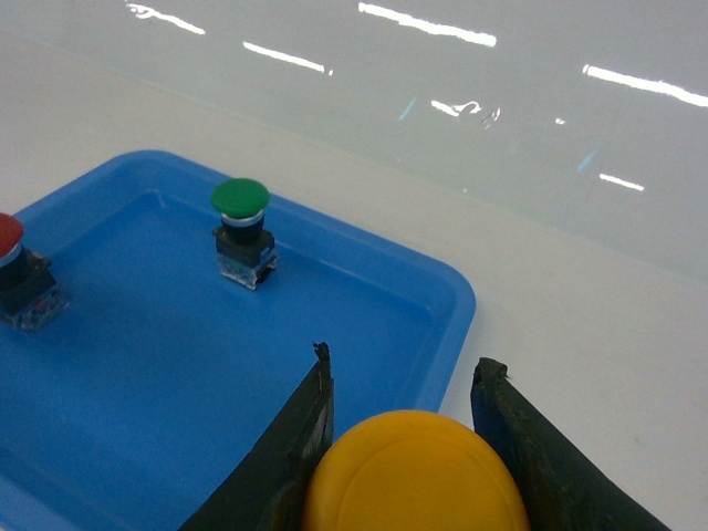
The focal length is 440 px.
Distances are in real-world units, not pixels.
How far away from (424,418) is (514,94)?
418 millimetres

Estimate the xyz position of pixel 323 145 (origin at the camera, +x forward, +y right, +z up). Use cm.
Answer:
(49.7, -4.3, 14.7)

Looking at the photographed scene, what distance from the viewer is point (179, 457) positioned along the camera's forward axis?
0.799 feet

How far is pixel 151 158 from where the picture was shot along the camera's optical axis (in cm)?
38.4

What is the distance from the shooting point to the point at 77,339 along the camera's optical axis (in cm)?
28.8

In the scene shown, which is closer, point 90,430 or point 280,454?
point 280,454

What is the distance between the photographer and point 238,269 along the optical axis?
12.61 inches

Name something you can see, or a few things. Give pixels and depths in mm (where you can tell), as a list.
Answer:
- green button (241, 227): 291 mm
- yellow button (415, 477): 69 mm
- red button (9, 267)

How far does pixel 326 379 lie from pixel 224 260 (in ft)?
0.832

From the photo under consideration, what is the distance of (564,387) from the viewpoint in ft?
1.019

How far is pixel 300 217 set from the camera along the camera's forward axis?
351 mm

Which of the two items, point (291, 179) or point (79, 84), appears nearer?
point (291, 179)

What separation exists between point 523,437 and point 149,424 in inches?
9.53

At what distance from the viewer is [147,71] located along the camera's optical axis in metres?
0.556

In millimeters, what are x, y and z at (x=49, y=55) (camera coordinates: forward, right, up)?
(570, -404, 286)

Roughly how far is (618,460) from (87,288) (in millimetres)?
378

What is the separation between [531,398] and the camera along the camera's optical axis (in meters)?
0.301

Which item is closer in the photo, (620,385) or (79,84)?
(620,385)
